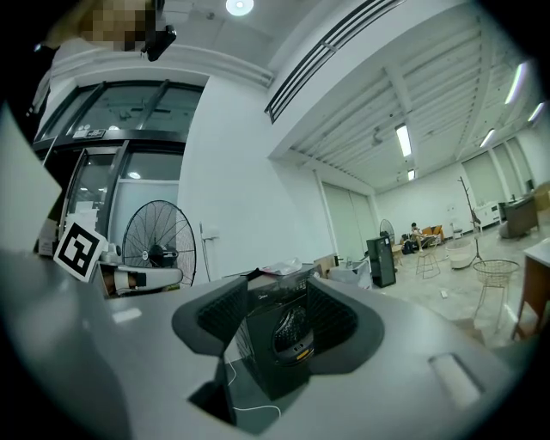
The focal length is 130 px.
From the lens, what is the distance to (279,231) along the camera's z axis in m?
1.689

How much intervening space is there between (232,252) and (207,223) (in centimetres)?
39.4

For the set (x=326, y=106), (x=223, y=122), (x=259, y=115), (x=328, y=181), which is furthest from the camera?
(x=328, y=181)

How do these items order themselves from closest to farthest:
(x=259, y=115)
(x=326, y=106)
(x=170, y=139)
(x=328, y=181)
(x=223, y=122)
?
(x=326, y=106) < (x=170, y=139) < (x=223, y=122) < (x=259, y=115) < (x=328, y=181)

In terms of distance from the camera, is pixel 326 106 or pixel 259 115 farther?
pixel 259 115

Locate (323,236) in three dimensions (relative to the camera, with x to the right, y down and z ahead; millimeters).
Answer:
(825, 361, 2171)

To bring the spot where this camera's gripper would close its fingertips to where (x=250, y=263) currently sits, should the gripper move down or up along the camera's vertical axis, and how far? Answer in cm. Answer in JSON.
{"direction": "down", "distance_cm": 46.4}

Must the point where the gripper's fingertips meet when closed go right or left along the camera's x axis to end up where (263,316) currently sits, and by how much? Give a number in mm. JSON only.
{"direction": "left", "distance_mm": 55}

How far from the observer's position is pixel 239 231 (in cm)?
139.4

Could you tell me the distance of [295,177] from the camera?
2.179m

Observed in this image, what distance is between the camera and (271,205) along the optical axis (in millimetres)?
1734

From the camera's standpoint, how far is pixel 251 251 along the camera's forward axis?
55.38 inches

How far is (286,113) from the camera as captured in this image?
150.6 centimetres

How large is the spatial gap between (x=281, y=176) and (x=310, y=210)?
0.750 meters

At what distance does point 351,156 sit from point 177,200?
10.661 ft

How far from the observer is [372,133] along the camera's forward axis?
1.818 meters

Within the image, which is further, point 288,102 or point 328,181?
point 328,181

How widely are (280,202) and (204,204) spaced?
3.291ft

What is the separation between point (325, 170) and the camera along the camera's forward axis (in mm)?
2745

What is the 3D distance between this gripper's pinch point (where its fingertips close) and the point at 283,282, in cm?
63.5

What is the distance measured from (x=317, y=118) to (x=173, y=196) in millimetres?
1994

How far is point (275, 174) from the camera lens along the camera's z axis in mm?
1932

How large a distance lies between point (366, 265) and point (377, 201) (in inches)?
178.75

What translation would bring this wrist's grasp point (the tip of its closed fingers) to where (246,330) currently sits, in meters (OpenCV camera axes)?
(-0.135, 0.495, 0.390)

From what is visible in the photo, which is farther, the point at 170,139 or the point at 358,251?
the point at 358,251

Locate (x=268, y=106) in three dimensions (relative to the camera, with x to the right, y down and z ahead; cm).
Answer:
(-15.1, -222.9, 218.0)

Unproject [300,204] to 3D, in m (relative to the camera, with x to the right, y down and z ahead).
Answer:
(0.389, -0.177, 2.056)
